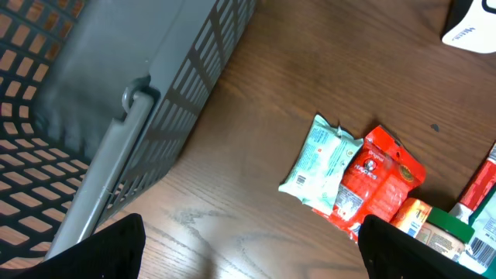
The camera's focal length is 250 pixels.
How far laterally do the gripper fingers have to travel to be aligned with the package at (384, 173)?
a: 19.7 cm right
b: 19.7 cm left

a

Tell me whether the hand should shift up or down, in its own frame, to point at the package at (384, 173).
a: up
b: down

b

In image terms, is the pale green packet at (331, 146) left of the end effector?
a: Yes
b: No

b

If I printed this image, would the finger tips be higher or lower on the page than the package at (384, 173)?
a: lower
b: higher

a

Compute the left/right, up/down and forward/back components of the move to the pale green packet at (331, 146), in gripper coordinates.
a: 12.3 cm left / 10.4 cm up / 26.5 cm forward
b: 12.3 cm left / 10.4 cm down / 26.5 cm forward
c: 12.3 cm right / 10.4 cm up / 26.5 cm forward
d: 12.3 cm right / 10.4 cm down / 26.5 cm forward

d

